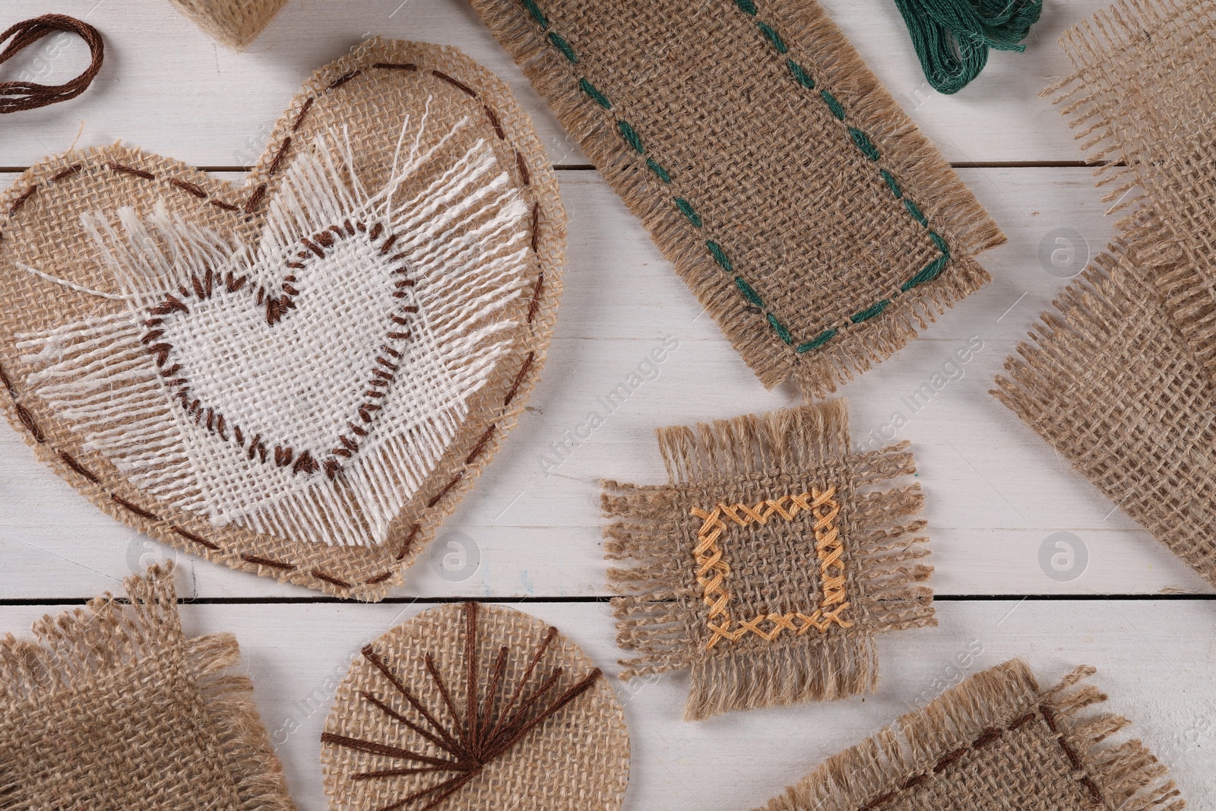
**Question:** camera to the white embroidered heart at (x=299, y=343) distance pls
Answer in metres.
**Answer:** 0.315 metres

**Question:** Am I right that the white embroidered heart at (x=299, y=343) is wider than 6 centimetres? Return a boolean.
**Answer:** True

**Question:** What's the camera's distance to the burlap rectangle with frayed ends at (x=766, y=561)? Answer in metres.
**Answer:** 0.324 metres

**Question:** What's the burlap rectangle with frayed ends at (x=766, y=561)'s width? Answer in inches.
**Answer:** 3.5 inches

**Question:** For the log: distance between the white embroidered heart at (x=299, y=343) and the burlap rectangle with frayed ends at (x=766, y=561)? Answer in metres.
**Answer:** 0.138 metres

